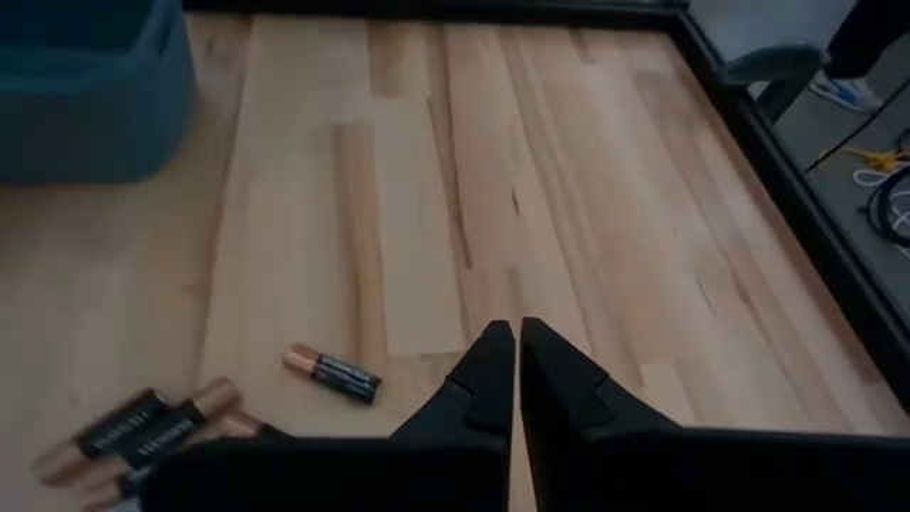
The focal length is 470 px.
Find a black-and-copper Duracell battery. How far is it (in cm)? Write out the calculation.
Position in the image: (327, 370)
Opposite edges: (287, 352), (375, 392)
Size in the image = sqrt((375 - 287)^2 + (392 - 352)^2) = 97 px
True size ≈ 4.7 cm
Distance = focal length * true size / size in the image = 470 * 4.7 / 97 = 22.8 cm
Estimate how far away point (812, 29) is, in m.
0.384
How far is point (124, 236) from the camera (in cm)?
26.0
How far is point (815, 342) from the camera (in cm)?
28.5
